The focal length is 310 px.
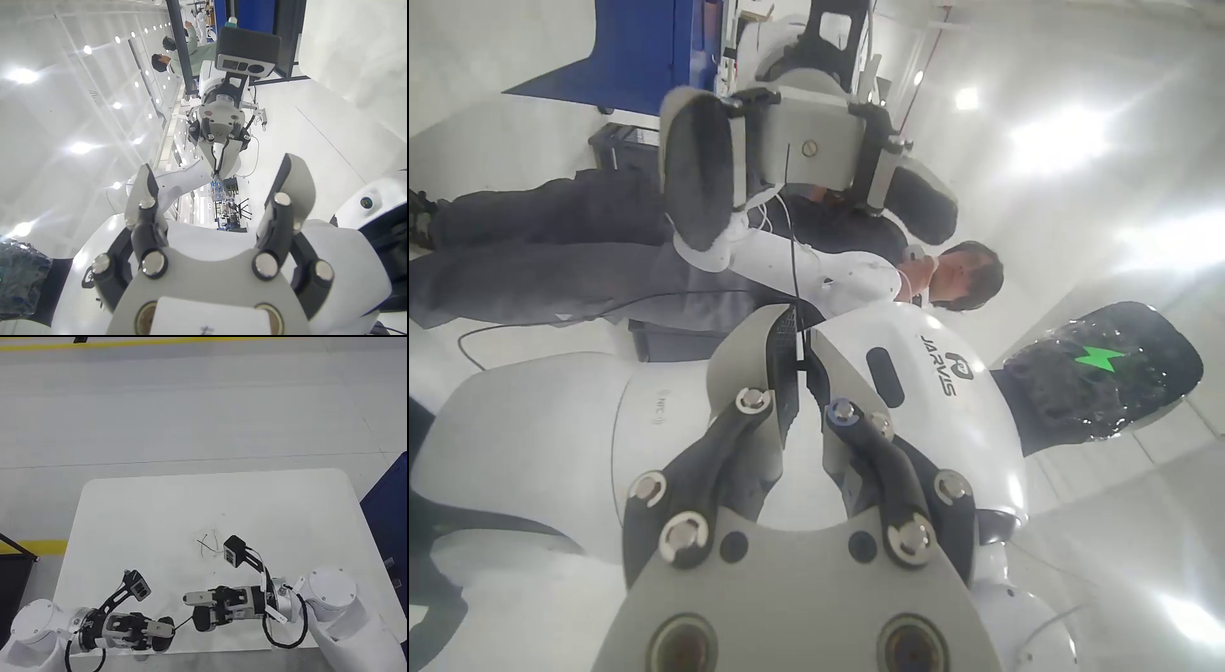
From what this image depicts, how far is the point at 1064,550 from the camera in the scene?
3802 millimetres

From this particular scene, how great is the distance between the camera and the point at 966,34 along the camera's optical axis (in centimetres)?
466.5

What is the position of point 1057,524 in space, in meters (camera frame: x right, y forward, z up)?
(3.523, 3.991, -2.625)

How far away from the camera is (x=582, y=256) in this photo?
2.098ft

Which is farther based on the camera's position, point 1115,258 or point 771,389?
point 1115,258

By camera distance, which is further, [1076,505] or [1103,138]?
[1076,505]

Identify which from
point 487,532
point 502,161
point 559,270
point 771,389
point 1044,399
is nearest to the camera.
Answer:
point 771,389

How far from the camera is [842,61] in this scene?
7.23 inches

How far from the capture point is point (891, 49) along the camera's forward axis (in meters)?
5.180

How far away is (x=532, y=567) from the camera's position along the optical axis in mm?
267

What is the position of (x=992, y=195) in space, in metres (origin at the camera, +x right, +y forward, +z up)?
(2.938, 4.638, 2.217)

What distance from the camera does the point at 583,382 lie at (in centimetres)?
30.4

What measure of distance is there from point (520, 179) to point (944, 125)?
20.634 feet

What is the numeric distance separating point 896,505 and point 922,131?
23.596 feet

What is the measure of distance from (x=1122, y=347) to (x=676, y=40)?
0.844 meters

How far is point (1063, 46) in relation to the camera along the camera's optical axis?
3.509 m

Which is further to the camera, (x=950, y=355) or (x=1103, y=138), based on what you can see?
(x=1103, y=138)

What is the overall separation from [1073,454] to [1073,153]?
4.103 meters

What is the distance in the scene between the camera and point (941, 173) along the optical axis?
5359 millimetres

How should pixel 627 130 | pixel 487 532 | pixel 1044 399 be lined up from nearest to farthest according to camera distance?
pixel 487 532
pixel 1044 399
pixel 627 130

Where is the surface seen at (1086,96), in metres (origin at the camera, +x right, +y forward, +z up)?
(3.514, 3.393, 2.995)

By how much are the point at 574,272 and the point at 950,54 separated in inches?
280.75

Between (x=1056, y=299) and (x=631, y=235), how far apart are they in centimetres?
510.8
